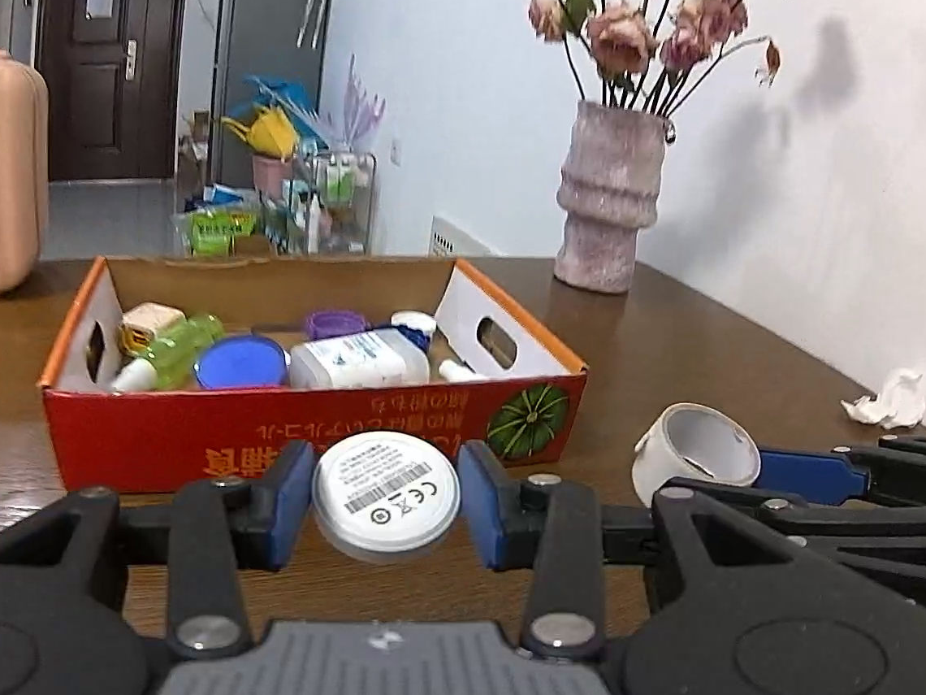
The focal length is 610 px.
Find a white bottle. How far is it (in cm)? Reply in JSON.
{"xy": [358, 362], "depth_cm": 41.0}
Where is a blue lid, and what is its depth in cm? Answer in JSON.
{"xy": [240, 367], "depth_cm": 42.2}
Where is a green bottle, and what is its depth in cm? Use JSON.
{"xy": [171, 349], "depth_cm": 42.7}
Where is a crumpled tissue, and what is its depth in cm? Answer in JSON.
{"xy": [888, 401], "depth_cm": 47.0}
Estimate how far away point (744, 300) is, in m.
0.760
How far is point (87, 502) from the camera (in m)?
0.089
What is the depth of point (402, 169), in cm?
202.1
